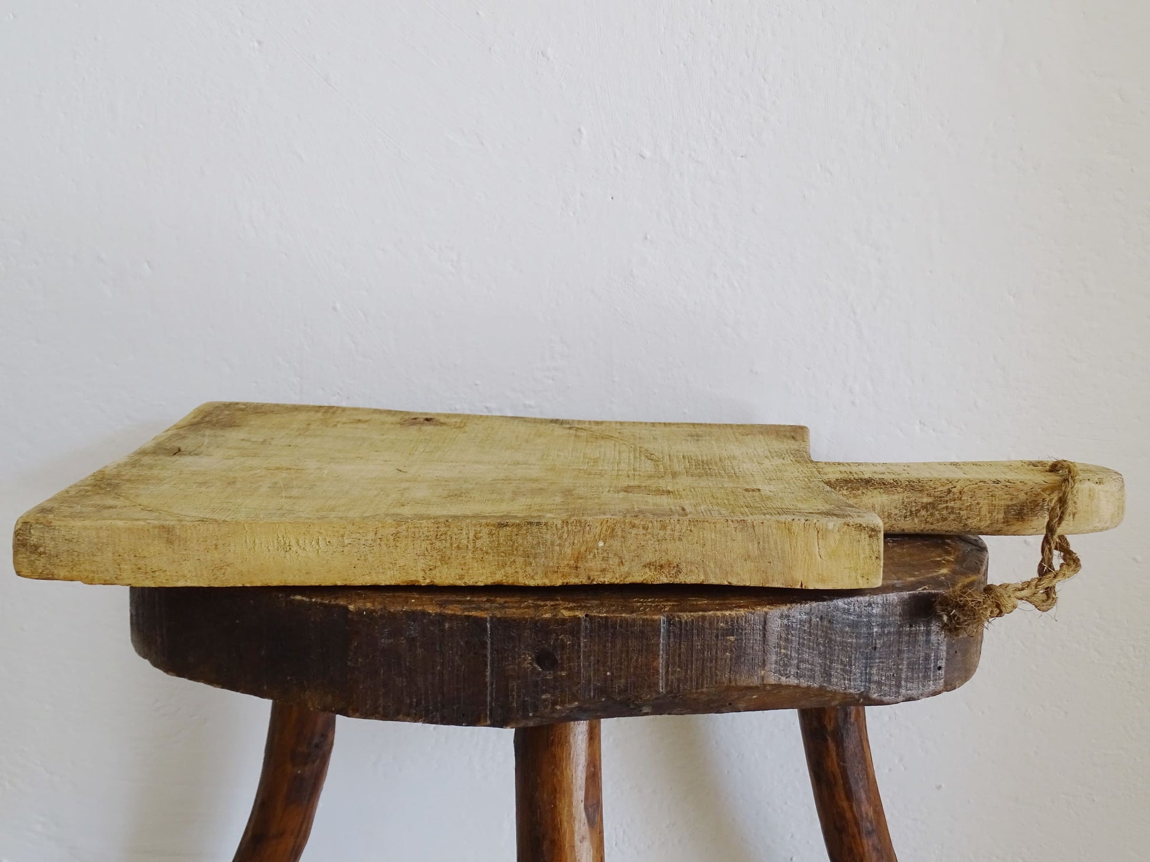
Is the cutting board handle farther from the camera than the round stool top? Write 1 for yes and 0 for no.
Answer:
1
How much distance lies between the wooden cutting board located at (512, 507) and pixel (637, 548), point to point?
Answer:
54 mm
camera to the wooden cutting board located at (512, 507) distance pls
Answer:
574 mm
From the viewpoint of this shot, is pixel (268, 522) under 320 mm away? Write 1 for yes and 0 for no.
Answer:
0
